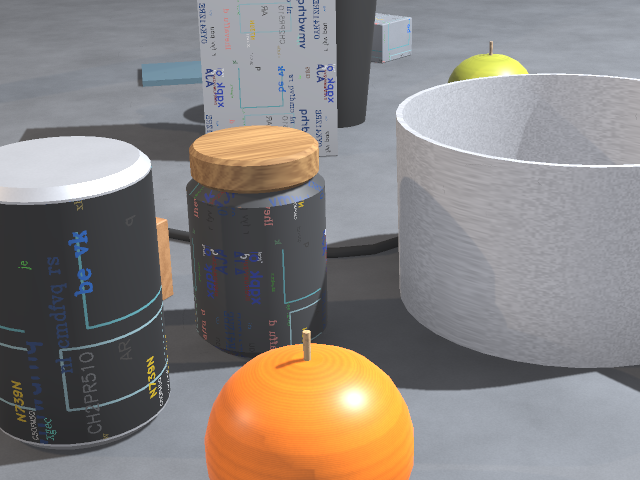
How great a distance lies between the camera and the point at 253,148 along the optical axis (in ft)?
1.523

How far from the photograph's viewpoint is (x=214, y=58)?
73.6 centimetres

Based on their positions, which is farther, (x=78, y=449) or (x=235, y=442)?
(x=78, y=449)

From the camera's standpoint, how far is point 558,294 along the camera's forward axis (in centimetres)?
45.8

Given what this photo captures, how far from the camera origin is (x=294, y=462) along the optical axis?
1.061 ft

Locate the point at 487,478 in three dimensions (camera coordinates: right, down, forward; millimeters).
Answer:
(63, 89, 394)

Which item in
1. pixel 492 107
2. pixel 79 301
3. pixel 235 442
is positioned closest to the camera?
pixel 235 442

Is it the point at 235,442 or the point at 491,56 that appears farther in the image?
the point at 491,56

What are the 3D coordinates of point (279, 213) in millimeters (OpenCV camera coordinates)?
(-18, -11, 455)

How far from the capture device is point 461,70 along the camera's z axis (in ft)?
2.590

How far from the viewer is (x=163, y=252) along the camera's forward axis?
538 millimetres

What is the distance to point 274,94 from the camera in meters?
0.750

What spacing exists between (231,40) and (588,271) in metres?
0.366

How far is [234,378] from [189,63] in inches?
29.11

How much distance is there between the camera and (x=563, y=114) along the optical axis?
0.593 meters

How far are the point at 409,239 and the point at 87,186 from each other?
0.182 meters

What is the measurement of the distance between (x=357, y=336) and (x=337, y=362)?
0.158m
